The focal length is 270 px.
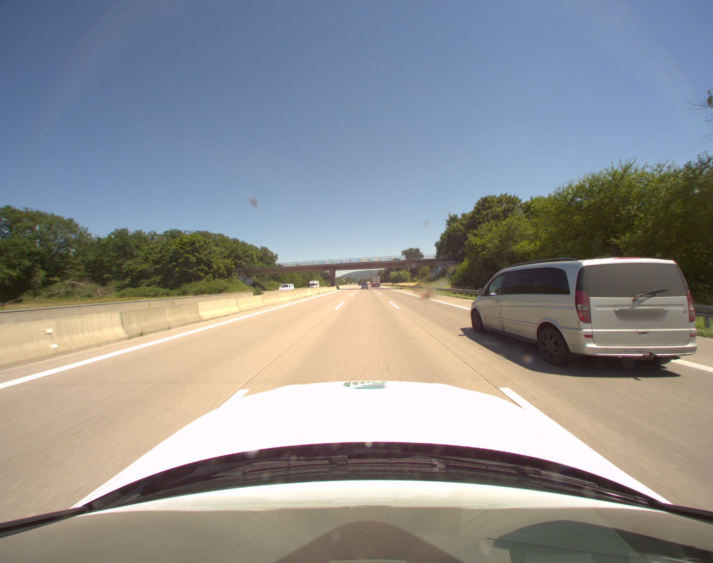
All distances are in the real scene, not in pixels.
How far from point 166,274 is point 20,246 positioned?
24.5 meters

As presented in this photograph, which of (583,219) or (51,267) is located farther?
(51,267)

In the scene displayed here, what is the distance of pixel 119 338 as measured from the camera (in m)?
7.49

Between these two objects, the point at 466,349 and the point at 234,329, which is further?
the point at 234,329

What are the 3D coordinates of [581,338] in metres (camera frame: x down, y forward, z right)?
(0.89, 4.13, 3.41)

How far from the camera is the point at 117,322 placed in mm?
7648

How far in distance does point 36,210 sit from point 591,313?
102834 millimetres

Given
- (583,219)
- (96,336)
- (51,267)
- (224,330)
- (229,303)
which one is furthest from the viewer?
(51,267)

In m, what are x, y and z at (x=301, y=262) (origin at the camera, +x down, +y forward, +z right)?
(-4.34, 67.92, -15.22)

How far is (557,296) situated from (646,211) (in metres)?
15.9

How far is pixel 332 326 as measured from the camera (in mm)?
9387

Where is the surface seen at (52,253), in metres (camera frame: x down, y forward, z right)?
(-6.57, 67.59, -78.25)

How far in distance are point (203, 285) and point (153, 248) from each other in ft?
66.5

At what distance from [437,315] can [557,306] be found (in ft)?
24.8

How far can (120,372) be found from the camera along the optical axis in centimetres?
478

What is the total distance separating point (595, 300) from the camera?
12.8 ft

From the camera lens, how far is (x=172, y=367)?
16.2 feet

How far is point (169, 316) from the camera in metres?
9.66

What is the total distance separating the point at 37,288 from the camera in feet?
185

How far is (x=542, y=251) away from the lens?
2224cm

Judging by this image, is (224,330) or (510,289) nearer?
(510,289)

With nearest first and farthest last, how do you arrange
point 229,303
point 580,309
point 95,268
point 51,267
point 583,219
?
point 580,309 < point 229,303 < point 583,219 < point 51,267 < point 95,268

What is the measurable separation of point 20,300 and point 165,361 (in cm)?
8384
